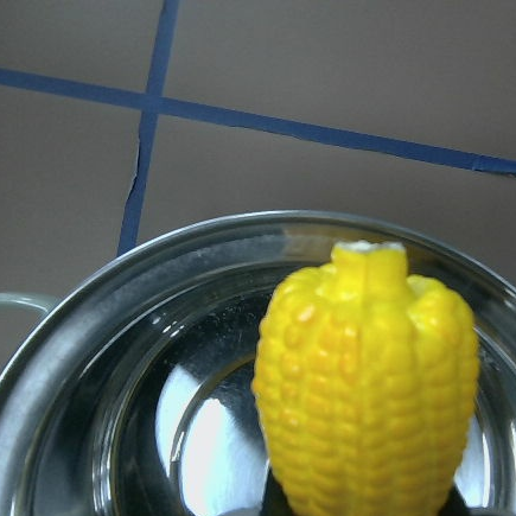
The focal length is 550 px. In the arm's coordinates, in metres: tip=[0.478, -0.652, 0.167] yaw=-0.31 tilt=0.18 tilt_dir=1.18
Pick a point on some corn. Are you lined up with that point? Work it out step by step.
Corn: pixel (367, 362)
Going straight down, the gripper lands at: (354, 484)
Error right in the image ≈ -0.001 m
Error up in the image ≈ 0.039 m
Image right, in the arm's axes = (cos(yaw), sin(yaw)) = (cos(-0.31), sin(-0.31)) = (0.952, -0.305)
Image up, in the arm's axes = (-sin(yaw), cos(yaw)) = (0.305, 0.952)
Move = error right · image right + error up · image up = -0.001 · (0.952, -0.305) + 0.039 · (0.305, 0.952) = (0.011, 0.037) m
Goal = tip + move = (0.478, -0.652) + (0.011, 0.037) = (0.489, -0.615) m
Length of the move = √(0.011² + 0.037²) = 0.039 m
Lined up (within 0.02 m)? 0.039 ≥ 0.02, so no
